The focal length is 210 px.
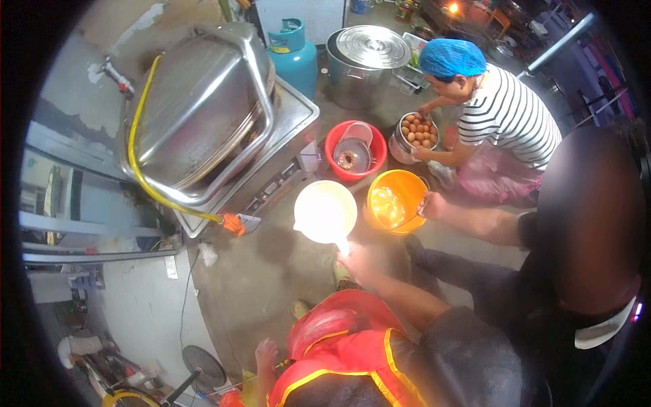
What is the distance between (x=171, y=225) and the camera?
3.647ft

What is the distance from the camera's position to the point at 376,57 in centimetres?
98.4

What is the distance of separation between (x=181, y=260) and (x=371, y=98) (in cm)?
182.6

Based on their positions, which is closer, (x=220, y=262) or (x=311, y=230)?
(x=311, y=230)

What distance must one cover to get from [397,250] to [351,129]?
2.577 feet

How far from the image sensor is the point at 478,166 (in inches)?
35.30

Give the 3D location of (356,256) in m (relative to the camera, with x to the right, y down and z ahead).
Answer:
(0.043, 0.120, 0.490)

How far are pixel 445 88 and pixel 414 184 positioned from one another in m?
0.560

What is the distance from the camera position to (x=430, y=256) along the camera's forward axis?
1.118m

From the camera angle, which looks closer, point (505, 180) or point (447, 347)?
point (447, 347)

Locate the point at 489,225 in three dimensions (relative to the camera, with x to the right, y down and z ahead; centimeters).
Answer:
(45.6, 5.8, 50.8)

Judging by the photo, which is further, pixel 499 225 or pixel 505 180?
pixel 505 180

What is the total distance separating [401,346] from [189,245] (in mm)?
1453

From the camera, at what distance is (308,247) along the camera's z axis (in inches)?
47.39

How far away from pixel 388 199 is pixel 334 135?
1.695 feet

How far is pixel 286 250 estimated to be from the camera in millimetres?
1214

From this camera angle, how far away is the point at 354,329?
388 millimetres

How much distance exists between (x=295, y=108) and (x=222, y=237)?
3.239ft

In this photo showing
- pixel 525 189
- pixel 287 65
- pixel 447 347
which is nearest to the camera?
pixel 447 347

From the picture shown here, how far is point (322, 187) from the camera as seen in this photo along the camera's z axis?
544 millimetres

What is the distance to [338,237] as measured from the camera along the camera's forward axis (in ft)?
1.729

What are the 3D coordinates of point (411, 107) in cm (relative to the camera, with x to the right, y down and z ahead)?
(57.0, -77.6, 143.6)

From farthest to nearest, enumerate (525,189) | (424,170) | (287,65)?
(424,170), (287,65), (525,189)
